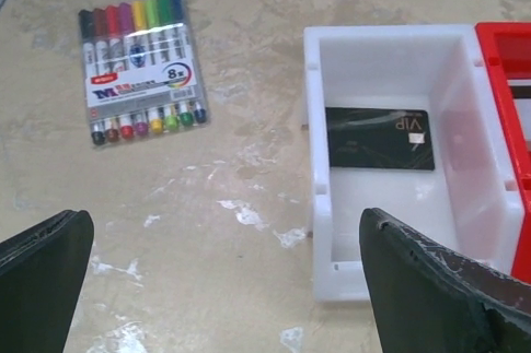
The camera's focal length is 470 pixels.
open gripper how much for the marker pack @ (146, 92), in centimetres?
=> 9.6 cm.
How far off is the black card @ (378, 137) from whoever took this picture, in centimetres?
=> 37.3 cm.
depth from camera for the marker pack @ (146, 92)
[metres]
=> 0.394 m.
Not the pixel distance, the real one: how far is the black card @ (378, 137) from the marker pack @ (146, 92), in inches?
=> 7.6 in.
